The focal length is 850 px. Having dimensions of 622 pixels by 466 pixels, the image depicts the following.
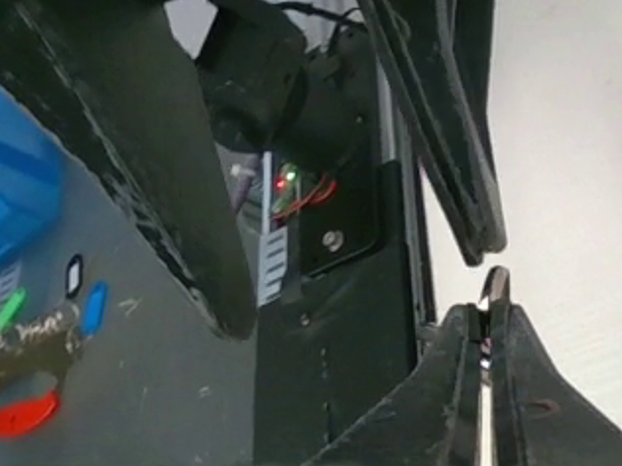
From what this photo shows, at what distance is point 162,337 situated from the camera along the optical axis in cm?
69.4

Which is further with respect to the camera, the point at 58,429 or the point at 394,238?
the point at 58,429

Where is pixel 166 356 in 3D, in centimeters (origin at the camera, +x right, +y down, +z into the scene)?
(-10.4, 9.3, 67.9)

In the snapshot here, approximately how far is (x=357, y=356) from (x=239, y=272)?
1.225ft

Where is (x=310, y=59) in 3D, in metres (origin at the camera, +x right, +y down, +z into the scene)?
(0.002, -0.132, 0.662)

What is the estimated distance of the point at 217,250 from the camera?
0.169m

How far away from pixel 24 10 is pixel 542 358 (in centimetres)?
9.5

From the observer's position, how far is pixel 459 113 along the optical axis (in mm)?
139

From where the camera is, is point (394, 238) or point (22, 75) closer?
point (22, 75)

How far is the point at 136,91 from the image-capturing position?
163 mm

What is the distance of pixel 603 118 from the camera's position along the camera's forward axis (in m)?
0.469

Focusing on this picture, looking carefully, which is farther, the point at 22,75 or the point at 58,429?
the point at 58,429

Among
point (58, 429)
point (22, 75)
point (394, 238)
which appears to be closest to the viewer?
point (22, 75)

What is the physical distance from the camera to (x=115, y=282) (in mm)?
773

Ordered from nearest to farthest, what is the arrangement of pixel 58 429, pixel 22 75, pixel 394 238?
pixel 22 75
pixel 394 238
pixel 58 429

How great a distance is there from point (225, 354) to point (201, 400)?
0.116 ft

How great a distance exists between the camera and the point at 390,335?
52.4 centimetres

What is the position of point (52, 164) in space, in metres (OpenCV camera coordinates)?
(-0.245, -0.068, 0.905)

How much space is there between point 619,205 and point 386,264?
16.3cm

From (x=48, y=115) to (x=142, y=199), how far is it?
2.0cm

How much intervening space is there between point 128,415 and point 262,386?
0.481ft

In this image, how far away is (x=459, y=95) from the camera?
0.140 meters

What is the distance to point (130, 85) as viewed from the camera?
0.162 m
